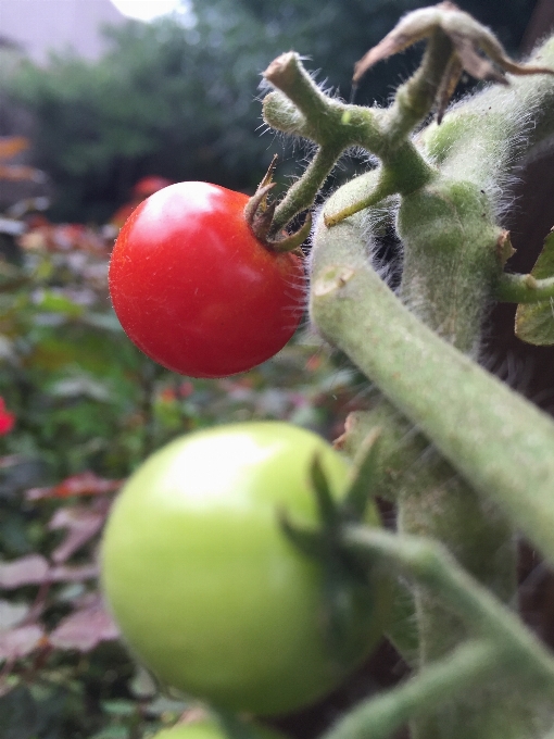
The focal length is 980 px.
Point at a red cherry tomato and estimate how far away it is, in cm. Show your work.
Location: (202, 283)
Edge pixels: (137, 209), (269, 357)
Size in the image = √((269 - 137)² + (357 - 209)²) = 198 px
Real size ≈ 2.7 cm
Distance from the camera = focal length · real size / size in the image = 980 · 2.7 / 198 = 13.4 cm
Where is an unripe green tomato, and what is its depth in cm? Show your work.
Location: (230, 570)
Edge pixels: (191, 435), (274, 713)
Size in the image = √((274 - 191)² + (713 - 435)²) = 290 px
Real size ≈ 2.5 cm
Distance from the camera = focal length · real size / size in the image = 980 · 2.5 / 290 = 8.4 cm
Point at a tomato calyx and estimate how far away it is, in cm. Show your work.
Location: (332, 549)
Edge pixels: (337, 660), (374, 429)
Size in the image = √((374 - 337)² + (660 - 429)²) = 234 px
Real size ≈ 2.0 cm
Distance from the camera = focal length · real size / size in the image = 980 · 2.0 / 234 = 8.4 cm
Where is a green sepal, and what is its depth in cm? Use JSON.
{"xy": [362, 479], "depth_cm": 8.7}
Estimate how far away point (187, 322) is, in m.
0.131
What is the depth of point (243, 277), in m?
0.130
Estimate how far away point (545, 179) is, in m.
0.181
